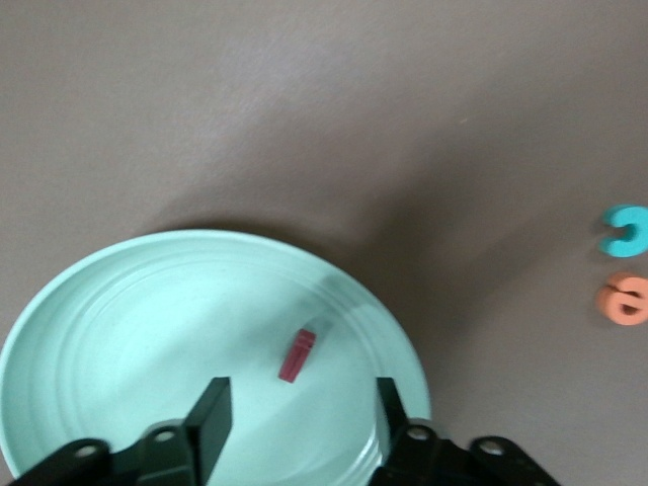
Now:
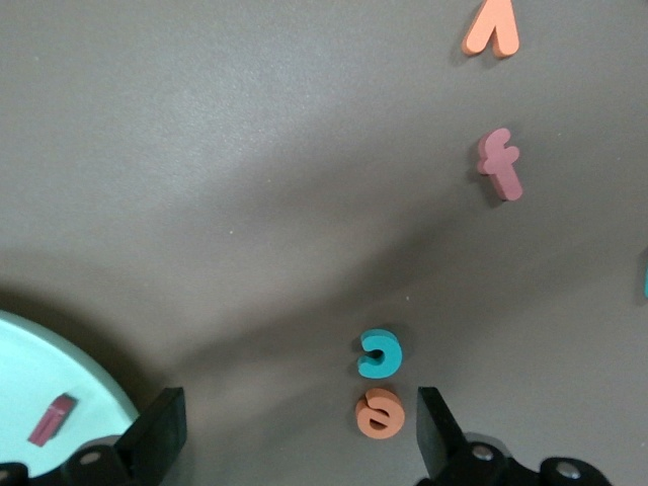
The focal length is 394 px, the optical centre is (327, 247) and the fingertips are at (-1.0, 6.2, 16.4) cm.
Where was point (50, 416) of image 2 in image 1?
[297, 352]
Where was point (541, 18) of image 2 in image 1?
out of view
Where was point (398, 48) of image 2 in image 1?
out of view
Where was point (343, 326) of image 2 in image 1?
[583, 207]
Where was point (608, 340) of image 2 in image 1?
out of view
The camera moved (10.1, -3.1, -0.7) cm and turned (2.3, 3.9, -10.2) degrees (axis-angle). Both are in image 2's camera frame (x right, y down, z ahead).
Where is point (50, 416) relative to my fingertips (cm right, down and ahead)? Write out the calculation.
Same point in image 1: (297, 352)
Lens distortion: small
Without the rotation = (297, 352) rotated by (-2.3, -3.9, 10.2) degrees = (249, 361)
Disparity in x = 249 - 50 = 199 px
Pixels from centre = 249 - 327 = -78 px
Depth = (focal length · move right - pixels from centre · move ahead) / disparity = (394 · 10.1 - (-78) · (-0.7)) / 199 = (3979.4 - 54.6) / 199 = 3924.8 / 199 = 19.7 cm
Right of the camera ≈ -14.0 cm
Down from the camera ≈ 8.6 cm
Offset = (right, down, depth) - fingertips = (-14.0, 8.6, 19.7) - (-1.0, 6.2, 16.4) = (-13.0, 2.4, 3.3) cm
Between the fingers? no
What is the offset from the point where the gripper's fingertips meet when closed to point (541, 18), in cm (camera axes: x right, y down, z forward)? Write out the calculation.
Same point in image 1: out of view, so can't triangulate
Depth by eye ≈ 16.8 cm
Right of the camera ≈ 9.2 cm
Down from the camera ≈ -9.9 cm
Offset = (right, down, depth) - fingertips = (9.2, -9.9, 16.8) - (-1.0, 6.2, 16.4) = (10.2, -16.1, 0.4) cm
Between the fingers? no
